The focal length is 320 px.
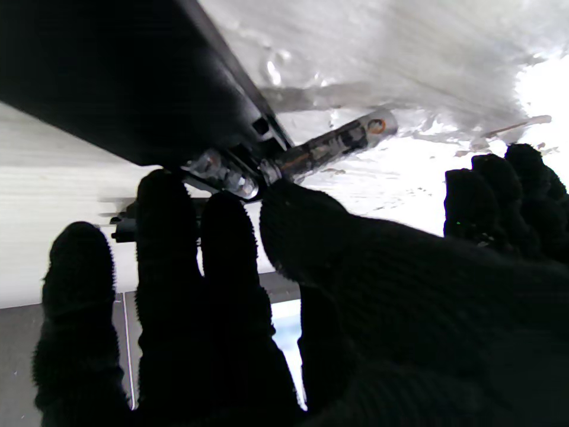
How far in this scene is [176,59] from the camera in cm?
6.4

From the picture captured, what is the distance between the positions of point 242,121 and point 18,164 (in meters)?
0.07

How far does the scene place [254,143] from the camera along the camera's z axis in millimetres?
95

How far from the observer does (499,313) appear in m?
0.05

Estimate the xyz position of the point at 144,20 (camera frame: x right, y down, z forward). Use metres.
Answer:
(-0.024, -0.033, 0.054)

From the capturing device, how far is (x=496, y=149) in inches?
7.20

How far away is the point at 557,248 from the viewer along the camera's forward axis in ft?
0.54

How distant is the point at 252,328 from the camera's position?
95mm

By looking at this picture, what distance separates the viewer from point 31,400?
0.35 meters

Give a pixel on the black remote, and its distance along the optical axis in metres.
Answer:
[95, 77], 0.062 metres

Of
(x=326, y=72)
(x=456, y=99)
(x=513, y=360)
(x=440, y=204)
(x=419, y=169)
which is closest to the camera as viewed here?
(x=513, y=360)

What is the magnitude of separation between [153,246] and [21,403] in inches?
16.63

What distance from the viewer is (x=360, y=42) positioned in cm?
7.9

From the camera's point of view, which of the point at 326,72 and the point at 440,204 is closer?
the point at 326,72

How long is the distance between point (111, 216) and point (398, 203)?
198mm

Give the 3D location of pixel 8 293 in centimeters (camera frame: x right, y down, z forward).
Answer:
(-23.1, 6.7, 25.2)

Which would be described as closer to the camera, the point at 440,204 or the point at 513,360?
the point at 513,360

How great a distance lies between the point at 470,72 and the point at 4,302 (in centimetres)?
39.5
